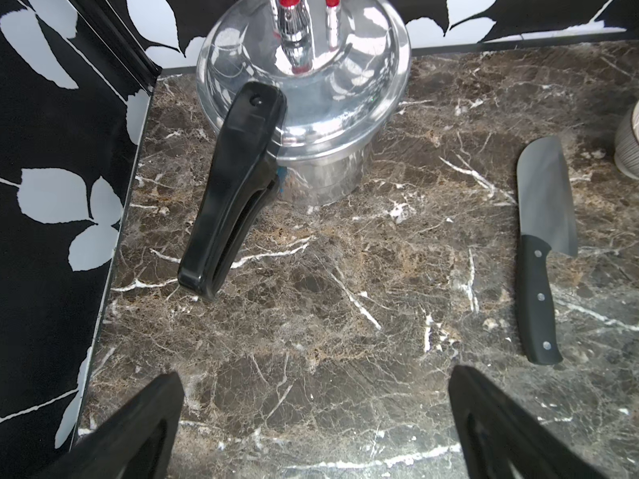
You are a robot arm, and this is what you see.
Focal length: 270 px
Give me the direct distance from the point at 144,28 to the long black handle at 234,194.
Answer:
416 millimeters
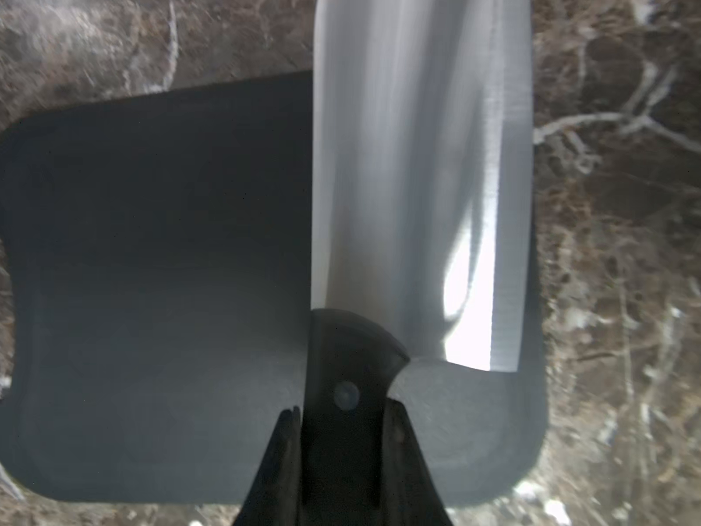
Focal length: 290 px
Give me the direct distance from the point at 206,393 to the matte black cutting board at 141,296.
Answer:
63 millimeters
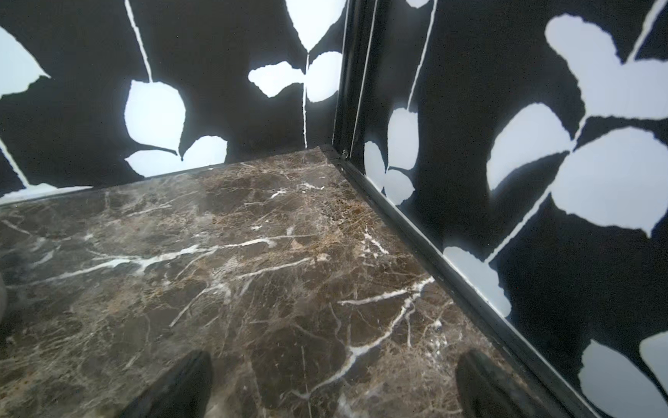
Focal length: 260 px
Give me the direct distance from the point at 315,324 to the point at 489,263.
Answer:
210 millimeters
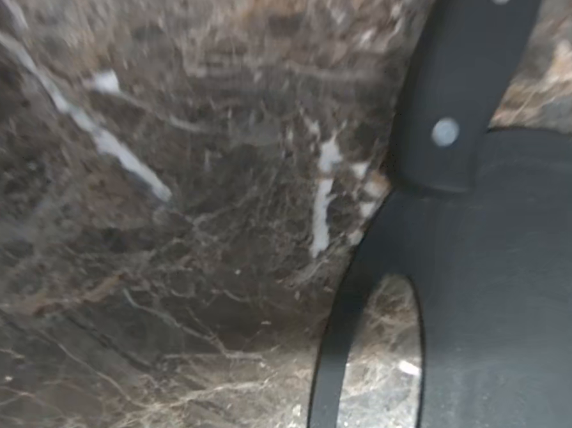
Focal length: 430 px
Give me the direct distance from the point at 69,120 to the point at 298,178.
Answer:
80 millimeters
